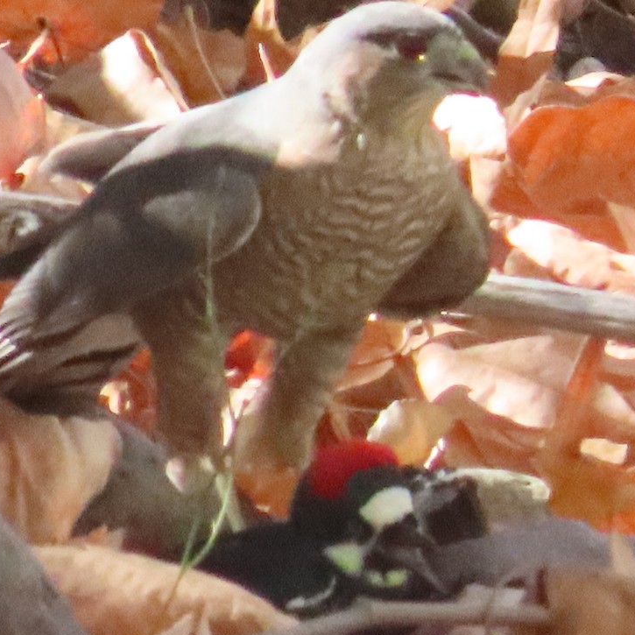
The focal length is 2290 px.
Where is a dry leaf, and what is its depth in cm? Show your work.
Location: (150, 595)
Edge pixels: (46, 572), (292, 622)
Apparent size = √((292 − 46)² + (622 − 572)²) = 251 px
True size ≈ 11.4 cm
Distance = focal length × true size ÷ apparent size = 2290 × 11.4 ÷ 251 = 104.0 cm
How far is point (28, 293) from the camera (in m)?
1.303
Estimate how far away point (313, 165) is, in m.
1.282
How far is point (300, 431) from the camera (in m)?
1.451
